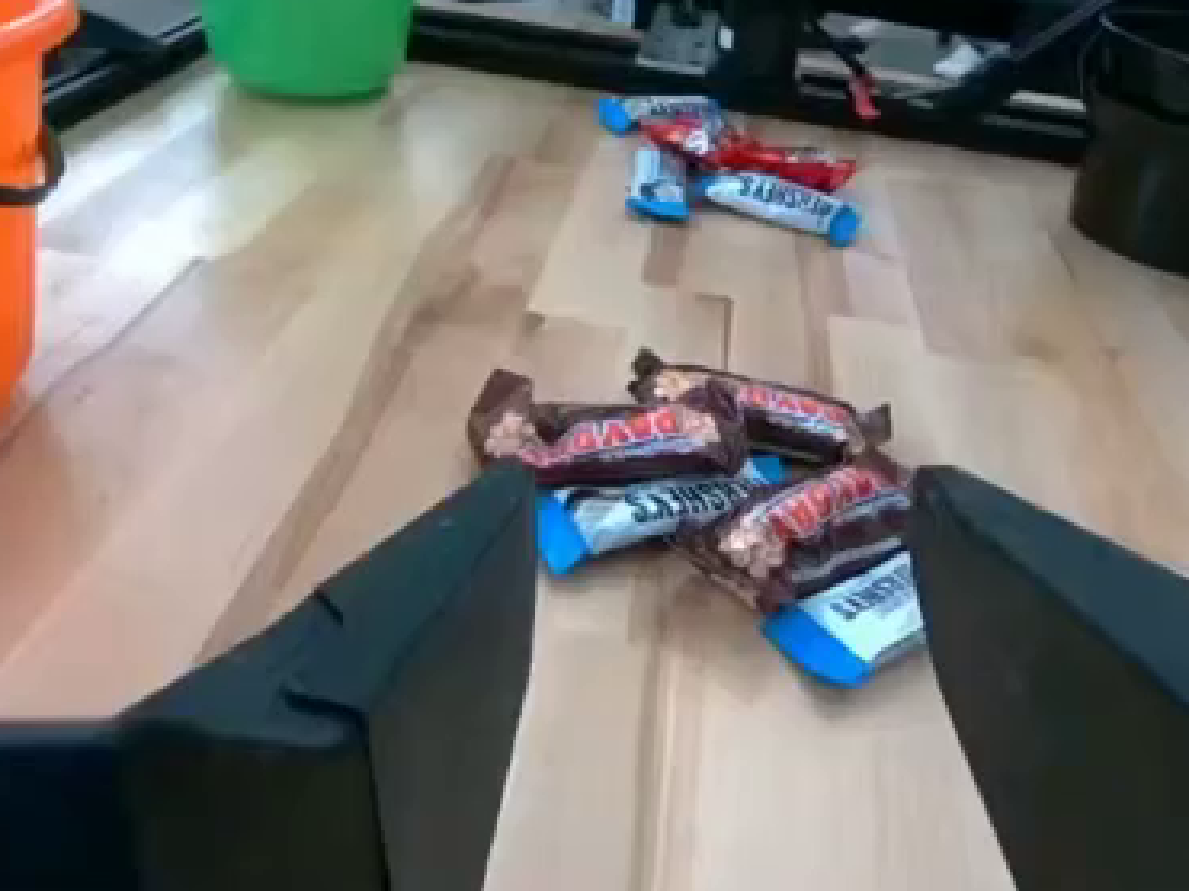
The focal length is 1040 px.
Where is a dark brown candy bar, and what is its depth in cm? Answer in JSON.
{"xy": [665, 440], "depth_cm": 34.5}
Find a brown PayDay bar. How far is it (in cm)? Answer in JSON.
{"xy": [812, 530], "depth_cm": 30.9}
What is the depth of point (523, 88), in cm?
71.6
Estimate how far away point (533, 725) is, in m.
0.258
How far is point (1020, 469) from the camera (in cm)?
38.6
